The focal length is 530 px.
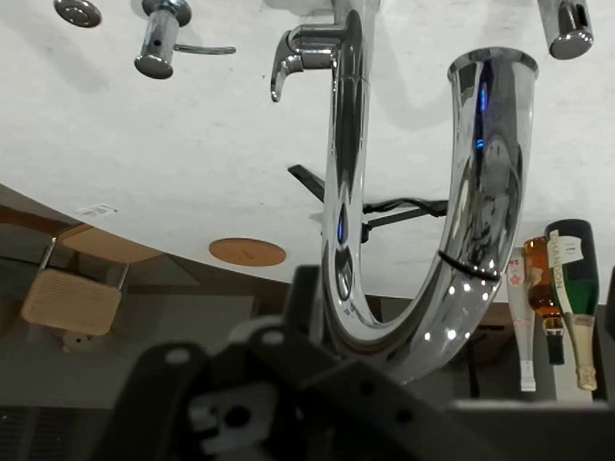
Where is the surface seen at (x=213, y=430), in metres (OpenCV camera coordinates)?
(-0.019, 0.042, 0.115)

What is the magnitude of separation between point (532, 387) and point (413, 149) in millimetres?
615

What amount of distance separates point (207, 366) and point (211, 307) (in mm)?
5334

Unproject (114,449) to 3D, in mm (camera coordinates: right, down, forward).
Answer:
(-30, 34, 87)

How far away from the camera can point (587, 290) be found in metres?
0.969

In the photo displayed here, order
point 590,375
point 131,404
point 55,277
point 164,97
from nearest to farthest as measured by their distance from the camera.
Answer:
point 131,404 → point 164,97 → point 590,375 → point 55,277

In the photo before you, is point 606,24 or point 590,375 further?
point 590,375

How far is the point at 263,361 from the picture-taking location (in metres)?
0.109

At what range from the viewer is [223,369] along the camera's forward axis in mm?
115

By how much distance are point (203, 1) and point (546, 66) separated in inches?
16.09

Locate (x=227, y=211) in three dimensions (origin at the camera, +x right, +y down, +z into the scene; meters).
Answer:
(-0.166, -0.040, 1.153)

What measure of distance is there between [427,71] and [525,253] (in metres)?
0.661

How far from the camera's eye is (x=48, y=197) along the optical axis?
114.1cm

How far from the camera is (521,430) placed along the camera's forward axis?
3.45 inches

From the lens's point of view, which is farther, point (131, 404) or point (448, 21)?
point (448, 21)

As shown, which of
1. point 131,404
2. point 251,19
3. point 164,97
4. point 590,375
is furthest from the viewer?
point 590,375

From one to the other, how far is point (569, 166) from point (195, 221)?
2.550 feet

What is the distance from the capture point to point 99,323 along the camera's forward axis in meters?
3.195

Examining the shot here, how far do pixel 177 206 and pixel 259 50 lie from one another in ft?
1.843

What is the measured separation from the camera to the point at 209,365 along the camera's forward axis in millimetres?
113

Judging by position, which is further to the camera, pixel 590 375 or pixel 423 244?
pixel 423 244

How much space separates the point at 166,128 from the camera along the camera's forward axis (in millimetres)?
845

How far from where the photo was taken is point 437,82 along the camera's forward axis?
676 millimetres
